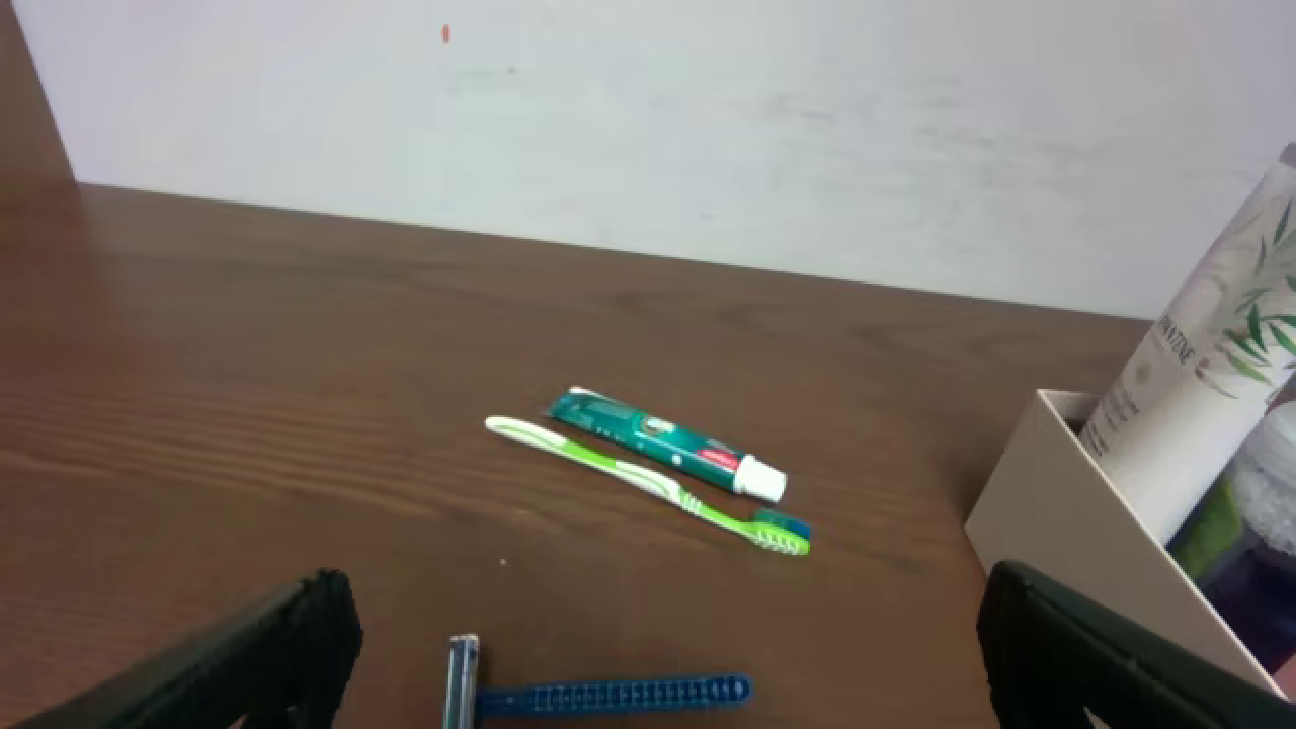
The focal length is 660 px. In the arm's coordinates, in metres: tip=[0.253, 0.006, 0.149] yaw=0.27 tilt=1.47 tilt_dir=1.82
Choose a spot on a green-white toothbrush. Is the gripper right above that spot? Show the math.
Green-white toothbrush: pixel (780, 533)
Where the gripper would land: below the image
Offset right in the image ≈ 0.085 m
Offset up in the image ≈ 0.167 m
Image right, in the arm's axes = (cos(yaw), sin(yaw)) = (cos(0.27), sin(0.27)) = (0.964, 0.267)
Image up, in the arm's axes = (-sin(yaw), cos(yaw)) = (-0.267, 0.964)
Move = offset right · image right + offset up · image up = 0.085 · (0.964, 0.267) + 0.167 · (-0.267, 0.964) = (0.037, 0.184) m
Goal = tip + move = (0.253, 0.006) + (0.037, 0.184) = (0.290, 0.190) m
Length of the move = √(0.037² + 0.184²) = 0.188 m
Lined up (within 0.02 m)? 0.188 ≥ 0.02, so no
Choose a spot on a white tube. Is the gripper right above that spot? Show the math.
White tube: pixel (1177, 416)
Where the gripper would land: below the image
Offset right in the image ≈ 0.197 m
Offset up in the image ≈ 0.128 m
Image right, in the arm's axes = (cos(yaw), sin(yaw)) = (cos(0.27), sin(0.27)) = (0.964, 0.267)
Image up, in the arm's axes = (-sin(yaw), cos(yaw)) = (-0.267, 0.964)
Move = offset right · image right + offset up · image up = 0.197 · (0.964, 0.267) + 0.128 · (-0.267, 0.964) = (0.156, 0.176) m
Goal = tip + move = (0.253, 0.006) + (0.156, 0.176) = (0.409, 0.182) m
Length of the move = √(0.156² + 0.176²) = 0.235 m
Lined up (within 0.02 m)? 0.235 ≥ 0.02, so no
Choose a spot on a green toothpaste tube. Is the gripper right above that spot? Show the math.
Green toothpaste tube: pixel (691, 452)
Where the gripper would land: below the image
Offset right in the image ≈ 0.041 m
Offset up in the image ≈ 0.212 m
Image right, in the arm's axes = (cos(yaw), sin(yaw)) = (cos(0.27), sin(0.27)) = (0.964, 0.267)
Image up, in the arm's axes = (-sin(yaw), cos(yaw)) = (-0.267, 0.964)
Move = offset right · image right + offset up · image up = 0.041 · (0.964, 0.267) + 0.212 · (-0.267, 0.964) = (-0.017, 0.215) m
Goal = tip + move = (0.253, 0.006) + (-0.017, 0.215) = (0.236, 0.221) m
Length of the move = √((-0.017)² + 0.215²) = 0.216 m
Lined up (within 0.02 m)? 0.216 ≥ 0.02, so no
